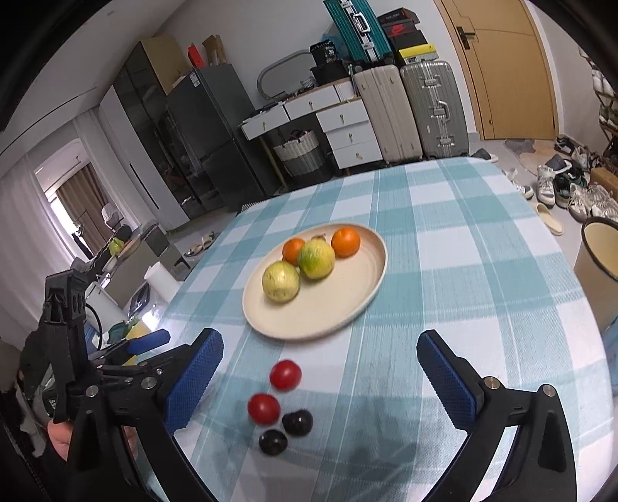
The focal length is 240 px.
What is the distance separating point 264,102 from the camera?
2012 mm

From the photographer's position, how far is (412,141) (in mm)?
1491

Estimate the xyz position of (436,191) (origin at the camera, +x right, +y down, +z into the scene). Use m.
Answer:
(0.193, -0.127, 0.347)

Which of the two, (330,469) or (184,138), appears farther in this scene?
(184,138)

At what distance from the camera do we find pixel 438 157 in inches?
57.83

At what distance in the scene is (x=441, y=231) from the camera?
275 mm

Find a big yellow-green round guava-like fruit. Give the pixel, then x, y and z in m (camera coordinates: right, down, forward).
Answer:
(281, 281), at (-0.044, 0.016, 0.270)

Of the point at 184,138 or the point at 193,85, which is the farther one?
the point at 184,138

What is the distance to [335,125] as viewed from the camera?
1.616 m

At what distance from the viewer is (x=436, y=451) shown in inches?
4.41

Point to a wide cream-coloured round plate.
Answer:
(348, 309)

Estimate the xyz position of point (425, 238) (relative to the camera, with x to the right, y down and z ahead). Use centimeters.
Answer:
(13.3, -3.6, 27.7)

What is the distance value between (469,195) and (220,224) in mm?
2502

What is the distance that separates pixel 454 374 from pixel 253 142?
2513mm

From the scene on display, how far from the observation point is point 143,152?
2.183m

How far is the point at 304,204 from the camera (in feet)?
1.619

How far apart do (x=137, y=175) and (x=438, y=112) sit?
141.79 inches

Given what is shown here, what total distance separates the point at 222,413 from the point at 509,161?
2.052 metres

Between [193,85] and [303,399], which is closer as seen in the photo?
[303,399]

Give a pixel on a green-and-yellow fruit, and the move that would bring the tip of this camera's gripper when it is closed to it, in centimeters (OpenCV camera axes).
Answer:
[316, 258], offset (-0.6, -4.7, 14.9)
